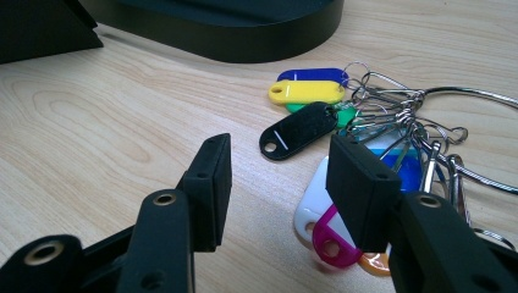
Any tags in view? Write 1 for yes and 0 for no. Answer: 1
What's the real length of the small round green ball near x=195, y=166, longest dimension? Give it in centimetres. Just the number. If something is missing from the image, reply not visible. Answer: not visible
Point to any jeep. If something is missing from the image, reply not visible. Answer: not visible
